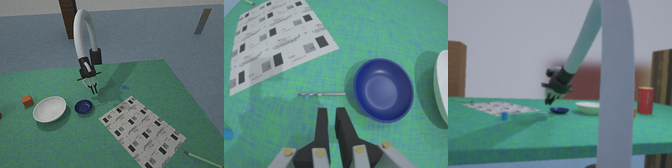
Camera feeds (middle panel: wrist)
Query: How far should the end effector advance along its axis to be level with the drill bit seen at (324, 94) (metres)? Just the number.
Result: 0.06
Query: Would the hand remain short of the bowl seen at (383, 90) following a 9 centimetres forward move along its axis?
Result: No
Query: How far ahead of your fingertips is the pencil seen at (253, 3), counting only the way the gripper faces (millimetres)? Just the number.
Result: 292
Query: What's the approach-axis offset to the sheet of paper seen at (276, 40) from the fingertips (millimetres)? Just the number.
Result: 143
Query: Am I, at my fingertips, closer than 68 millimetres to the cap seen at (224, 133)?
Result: No
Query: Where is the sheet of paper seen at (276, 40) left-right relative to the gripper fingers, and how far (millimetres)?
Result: 91 left
